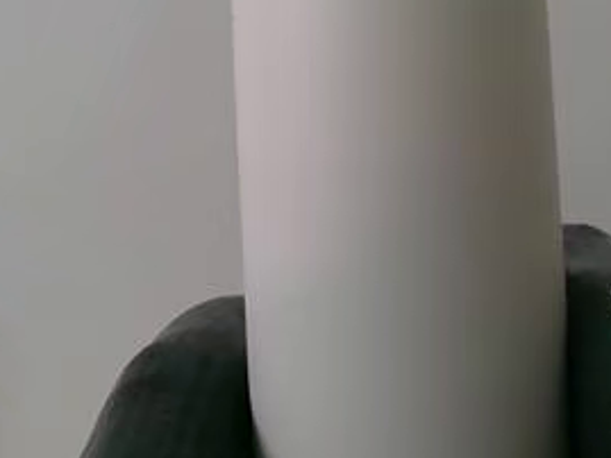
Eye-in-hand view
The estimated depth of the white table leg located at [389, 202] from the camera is 2.7 inches.
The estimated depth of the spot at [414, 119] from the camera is 2.7 inches.
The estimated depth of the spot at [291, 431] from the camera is 2.8 inches.
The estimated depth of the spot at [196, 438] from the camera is 2.6 inches.
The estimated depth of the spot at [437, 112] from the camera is 2.7 inches.
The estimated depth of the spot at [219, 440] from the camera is 2.7 inches.
